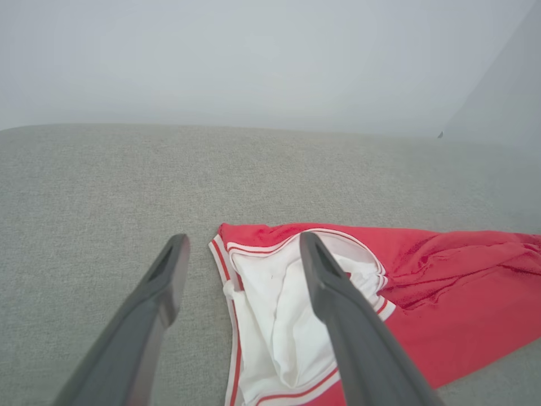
1. is the camera less than 500 mm away from the garment @ (453, 294)
Reply YES or NO.
YES.
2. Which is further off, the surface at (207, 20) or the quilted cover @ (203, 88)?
Not in this picture.
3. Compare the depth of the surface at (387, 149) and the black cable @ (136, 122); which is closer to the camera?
Black cable not visible.
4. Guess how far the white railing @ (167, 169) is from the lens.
No white railing visible.
5. Does the surface at (530, 314) or the surface at (326, 151) sit farther from the camera?
The surface at (326, 151).
